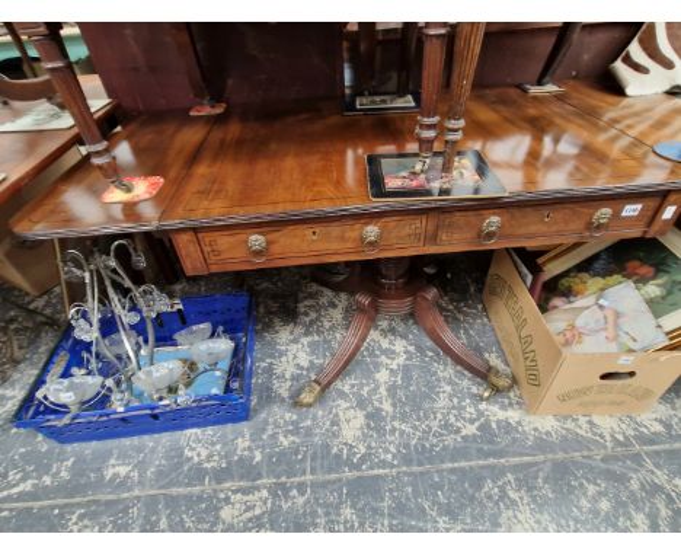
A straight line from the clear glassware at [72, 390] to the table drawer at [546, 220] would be 1043 millimetres long.
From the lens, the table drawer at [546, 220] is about 811 millimetres away.
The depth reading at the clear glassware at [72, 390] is 950 millimetres.
